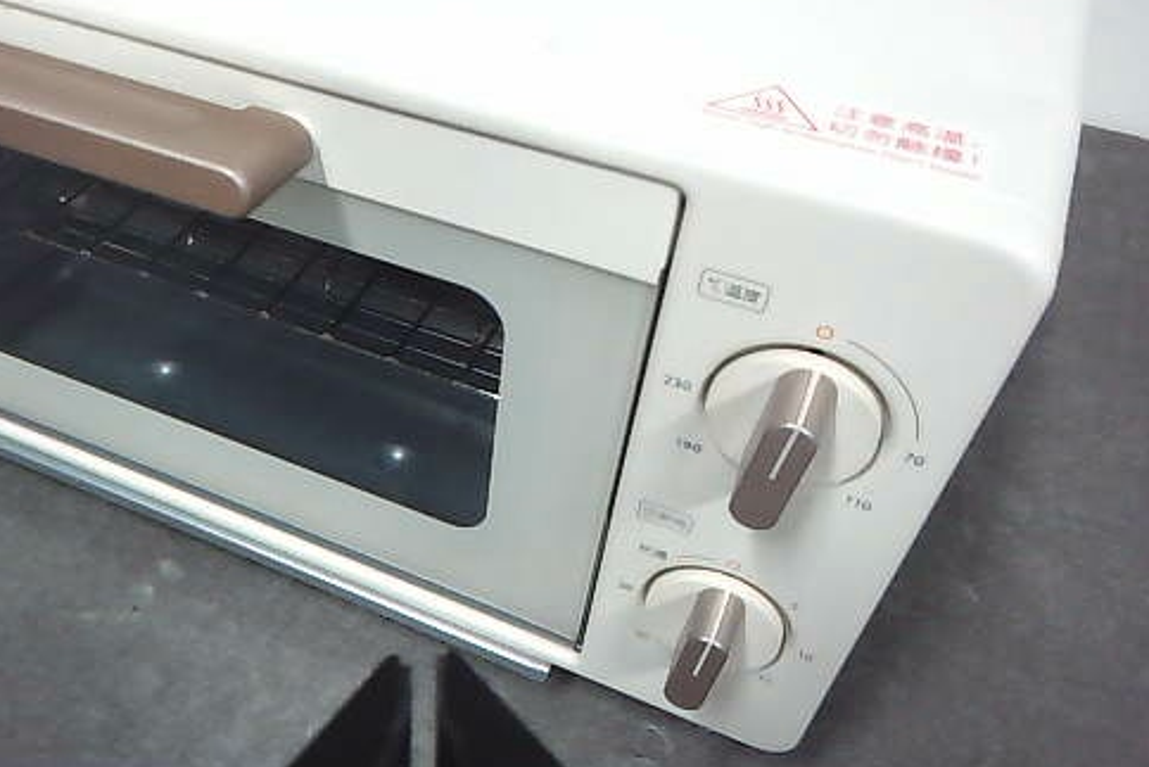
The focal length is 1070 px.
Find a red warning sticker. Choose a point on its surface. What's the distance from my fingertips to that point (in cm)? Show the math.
Where the fingertips would meet: at (426, 688), depth ≈ 12.3 cm
Red warning sticker: at (938, 148), depth ≈ 19.8 cm
Forward = object depth - fingertip depth = 19.8 - 12.3 = 7.5 cm
Right of the fingertips ≈ 9.5 cm
Down from the fingertips ≈ -8.2 cm
Total distance = sqrt(forward^2 + right^2 + down^2) = sqrt(7.5^2 + 9.5^2 + (-8.2)^2) = 14.6 cm
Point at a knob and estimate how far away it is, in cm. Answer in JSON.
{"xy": [791, 411], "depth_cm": 20.7}
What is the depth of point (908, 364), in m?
0.20
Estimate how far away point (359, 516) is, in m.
0.32
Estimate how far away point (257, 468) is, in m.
0.33
